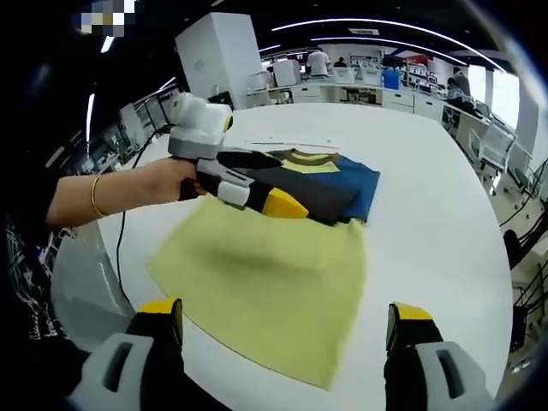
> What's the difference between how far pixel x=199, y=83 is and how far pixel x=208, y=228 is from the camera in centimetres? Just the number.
183.3
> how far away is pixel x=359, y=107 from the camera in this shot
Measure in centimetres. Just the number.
73.3
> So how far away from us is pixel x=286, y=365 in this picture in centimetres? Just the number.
14.8
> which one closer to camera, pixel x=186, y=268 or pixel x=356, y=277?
pixel x=356, y=277
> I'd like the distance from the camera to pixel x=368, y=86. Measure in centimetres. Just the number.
147.8
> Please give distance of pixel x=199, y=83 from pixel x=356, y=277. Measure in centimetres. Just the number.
341.9
